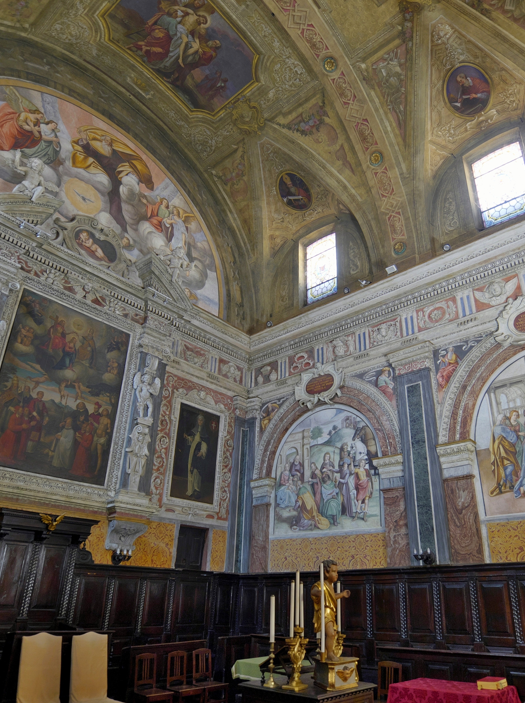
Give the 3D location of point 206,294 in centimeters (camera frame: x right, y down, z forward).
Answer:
(-152, -155, 1486)

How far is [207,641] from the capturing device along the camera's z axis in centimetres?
1105

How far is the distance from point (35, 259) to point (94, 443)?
390cm

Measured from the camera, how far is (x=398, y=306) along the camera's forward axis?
484 inches

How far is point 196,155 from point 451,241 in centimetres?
766

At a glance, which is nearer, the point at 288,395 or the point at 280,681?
the point at 280,681

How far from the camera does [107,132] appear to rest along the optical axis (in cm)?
1383

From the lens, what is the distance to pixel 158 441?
1218 cm

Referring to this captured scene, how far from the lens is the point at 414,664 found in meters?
7.67

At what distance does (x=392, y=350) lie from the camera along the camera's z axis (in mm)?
11923

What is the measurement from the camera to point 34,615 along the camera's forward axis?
882 cm

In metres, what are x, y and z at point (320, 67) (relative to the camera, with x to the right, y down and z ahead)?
(1.34, -6.55, 12.56)

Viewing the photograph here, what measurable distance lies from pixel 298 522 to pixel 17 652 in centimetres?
625

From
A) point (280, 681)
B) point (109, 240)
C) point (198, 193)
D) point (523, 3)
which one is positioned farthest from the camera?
point (198, 193)

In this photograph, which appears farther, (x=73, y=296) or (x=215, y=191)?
(x=215, y=191)

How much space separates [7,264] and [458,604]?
33.3 ft

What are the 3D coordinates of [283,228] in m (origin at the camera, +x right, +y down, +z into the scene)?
(0.61, -3.56, 15.73)

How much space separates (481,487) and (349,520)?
9.46ft

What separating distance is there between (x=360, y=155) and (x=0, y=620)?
12094mm

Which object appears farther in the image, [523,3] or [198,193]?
[198,193]

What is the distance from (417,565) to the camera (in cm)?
957

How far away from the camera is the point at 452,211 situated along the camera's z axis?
41.1 ft

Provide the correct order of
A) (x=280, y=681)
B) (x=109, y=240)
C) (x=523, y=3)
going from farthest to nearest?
1. (x=109, y=240)
2. (x=523, y=3)
3. (x=280, y=681)
